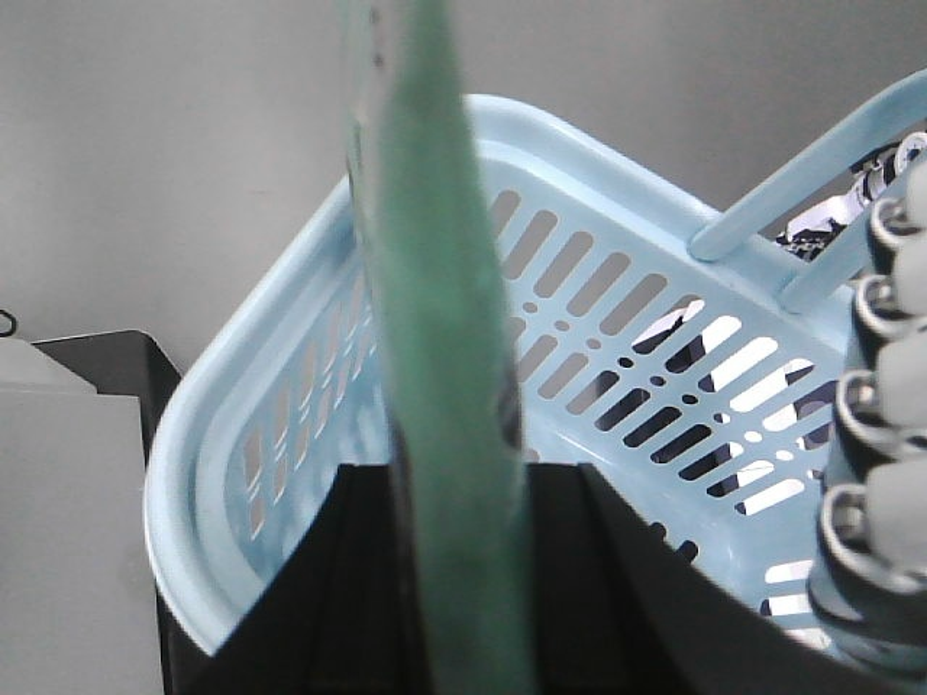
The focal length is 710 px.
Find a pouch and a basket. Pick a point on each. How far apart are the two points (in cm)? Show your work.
Pouch: at (435, 290), depth: about 7.3 cm
Basket: at (186, 478), depth: about 19.1 cm
Gap across the image: about 8.4 cm
Depth gap = 19.1 - 7.3 = 11.8 cm
Total distance = sqrt(gap across the image^2 + depth gap^2) = sqrt(8.4^2 + 11.8^2) = 14.5 cm
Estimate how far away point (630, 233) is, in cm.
27.6
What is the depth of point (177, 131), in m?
1.143
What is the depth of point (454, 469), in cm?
7.8
